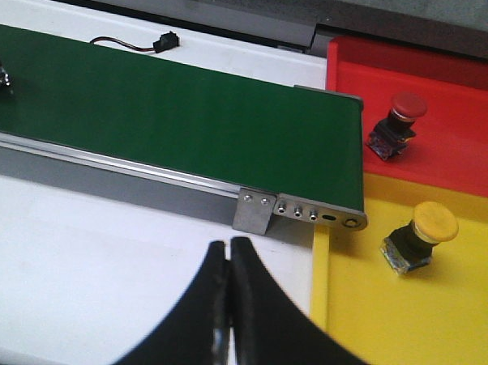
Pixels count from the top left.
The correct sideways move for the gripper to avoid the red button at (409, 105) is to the left.
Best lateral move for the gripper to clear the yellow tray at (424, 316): left.
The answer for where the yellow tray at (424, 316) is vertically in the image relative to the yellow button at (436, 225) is down.
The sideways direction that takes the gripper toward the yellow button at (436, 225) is right.
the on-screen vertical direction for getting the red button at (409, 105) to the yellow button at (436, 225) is down
